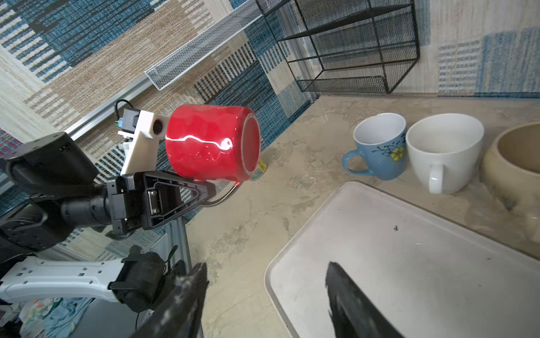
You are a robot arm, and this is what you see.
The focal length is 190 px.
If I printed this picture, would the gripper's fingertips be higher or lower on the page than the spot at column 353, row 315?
Higher.

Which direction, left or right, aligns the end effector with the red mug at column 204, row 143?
Left.

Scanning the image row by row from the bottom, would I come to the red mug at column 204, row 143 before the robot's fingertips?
No.

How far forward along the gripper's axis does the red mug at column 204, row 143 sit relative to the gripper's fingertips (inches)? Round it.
5 inches.

